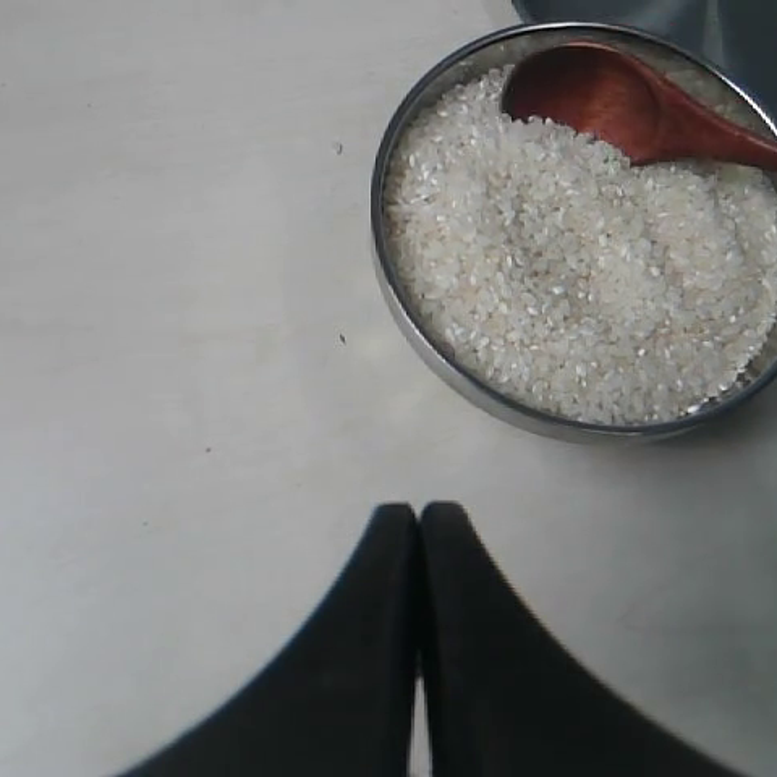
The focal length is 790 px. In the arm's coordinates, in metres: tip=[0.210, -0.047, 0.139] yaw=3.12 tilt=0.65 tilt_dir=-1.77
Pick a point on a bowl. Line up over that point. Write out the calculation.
Bowl: pixel (381, 211)
Spot straight below the gripper: (349, 575)
Error right in the picture ≈ 0.003 m
Error up in the picture ≈ 0.101 m
Picture right, in the arm's axes = (cos(yaw), sin(yaw)) = (cos(3.12), sin(3.12)) = (-1.000, 0.022)
Picture up, in the arm's axes = (-sin(yaw), cos(yaw)) = (-0.022, -1.000)
Move = error right × picture right + error up × picture up = 0.003 × (-1.000, 0.022) + 0.101 × (-0.022, -1.000) = (-0.005, -0.101) m
Goal = tip + move = (0.210, -0.047) + (-0.005, -0.101) = (0.205, -0.148) m
Distance to move = √((-0.005)² + (-0.101)²) = 0.101 m
Lined up to begin with (within 0.02 m)? 0.101 ≥ 0.02, so no
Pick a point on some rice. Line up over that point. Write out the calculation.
Rice: pixel (590, 277)
Spot straight below the gripper: (349, 575)
Error right in the picture ≈ 0.067 m
Error up in the picture ≈ 0.087 m
Picture right, in the arm's axes = (cos(yaw), sin(yaw)) = (cos(3.12), sin(3.12)) = (-1.000, 0.022)
Picture up, in the arm's axes = (-sin(yaw), cos(yaw)) = (-0.022, -1.000)
Move = error right × picture right + error up × picture up = 0.067 × (-1.000, 0.022) + 0.087 × (-0.022, -1.000) = (-0.069, -0.086) m
Goal = tip + move = (0.210, -0.047) + (-0.069, -0.086) = (0.141, -0.133) m
Distance to move = √((-0.069)² + (-0.086)²) = 0.110 m
Lined up to begin with (within 0.02 m)? 0.110 ≥ 0.02, so no
